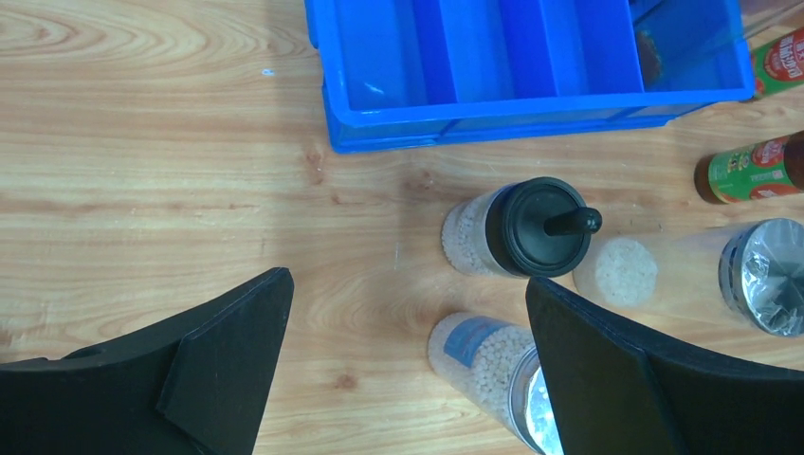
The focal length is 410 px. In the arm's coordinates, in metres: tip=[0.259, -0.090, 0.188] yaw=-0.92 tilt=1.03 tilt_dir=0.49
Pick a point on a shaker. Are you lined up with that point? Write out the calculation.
Shaker: pixel (518, 232)
Where the gripper would land if lowered straight down: (350, 284)
Offset right in the image ≈ 0.083 m
Offset up in the image ≈ 0.031 m
Image right, in the arm's axes = (cos(yaw), sin(yaw)) = (cos(-0.92), sin(-0.92)) = (0.606, -0.796)
Image up, in the arm's axes = (-sin(yaw), cos(yaw)) = (0.796, 0.606)
Move = offset right × image right + offset up × image up = 0.083 × (0.606, -0.796) + 0.031 × (0.796, 0.606) = (0.075, -0.047) m
Target = tip + move = (0.259, -0.090) + (0.075, -0.047) = (0.334, -0.137) m
Length of the move = √(0.075² + (-0.047)²) = 0.089 m
Lined up (within 0.02 m)? 0.089 ≥ 0.02, so no
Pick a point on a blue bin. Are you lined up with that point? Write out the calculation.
Blue bin: pixel (450, 71)
Where the gripper would land if lowered straight down: (350, 284)
Offset right in the image ≈ 0.057 m
Offset up in the image ≈ 0.150 m
Image right, in the arm's axes = (cos(yaw), sin(yaw)) = (cos(-0.92), sin(-0.92)) = (0.606, -0.796)
Image up, in the arm's axes = (-sin(yaw), cos(yaw)) = (0.796, 0.606)
Move = offset right × image right + offset up × image up = 0.057 × (0.606, -0.796) + 0.150 × (0.796, 0.606) = (0.154, 0.046) m
Target = tip + move = (0.259, -0.090) + (0.154, 0.046) = (0.413, -0.044) m
Length of the move = √(0.154² + 0.046²) = 0.161 m
Lined up (within 0.02 m)? 0.161 ≥ 0.02, so no
